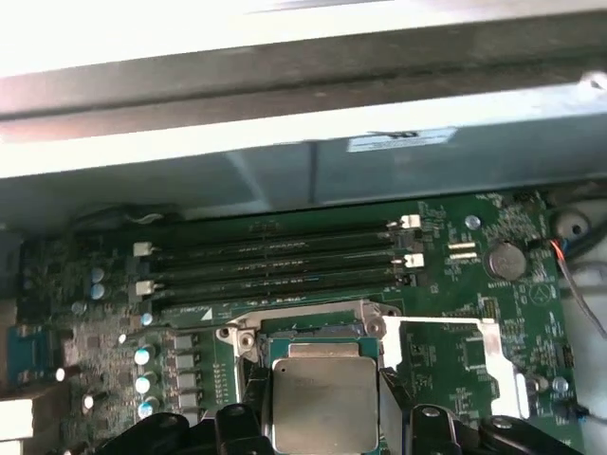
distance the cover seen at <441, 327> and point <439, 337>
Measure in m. 0.006 m
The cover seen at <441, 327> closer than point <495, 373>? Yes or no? No
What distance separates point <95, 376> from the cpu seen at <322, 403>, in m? 0.141 m
